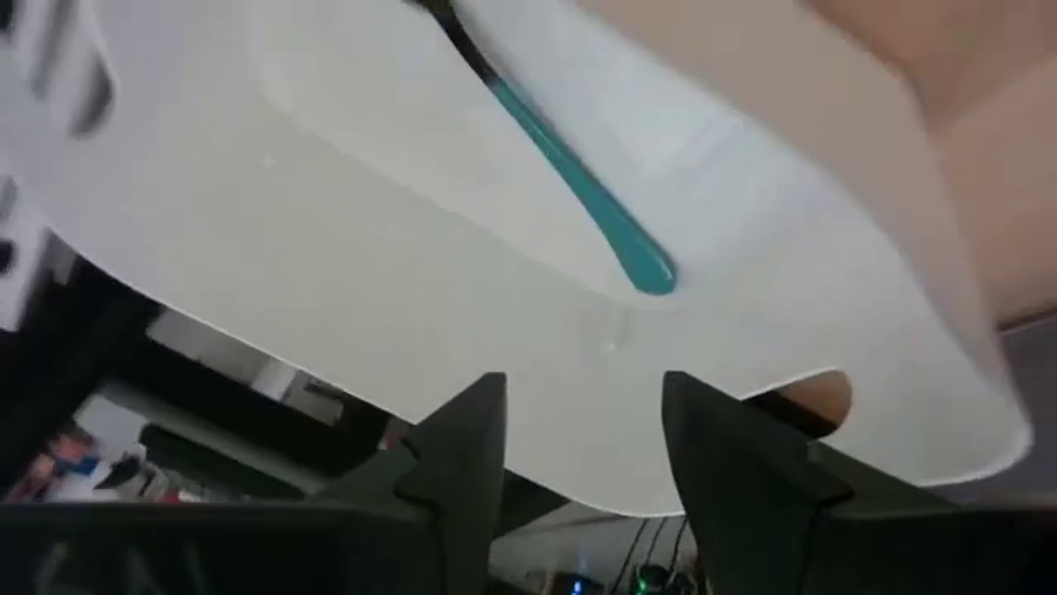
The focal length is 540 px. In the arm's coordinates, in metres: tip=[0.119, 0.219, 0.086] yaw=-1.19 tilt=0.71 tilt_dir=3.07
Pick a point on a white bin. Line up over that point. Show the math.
White bin: at (413, 248)
Where the gripper would land: (663, 163)
Error right in the image ≈ -0.073 m
Error up in the image ≈ -0.043 m
Image right, in the arm's axes = (cos(yaw), sin(yaw)) = (cos(-1.19), sin(-1.19)) = (0.372, -0.928)
Image up, in the arm's axes = (-sin(yaw), cos(yaw)) = (0.928, 0.372)
Move = error right * image right + error up * image up = -0.073 * (0.372, -0.928) + (-0.043) * (0.928, 0.372) = (-0.067, 0.052) m
Target = tip + move = (0.119, 0.219) + (-0.067, 0.052) = (0.052, 0.271) m
Distance to move = sqrt((-0.067)^2 + 0.052^2) = 0.085 m
Lined up already (within 0.02 m)? 0.085 >= 0.02, so no
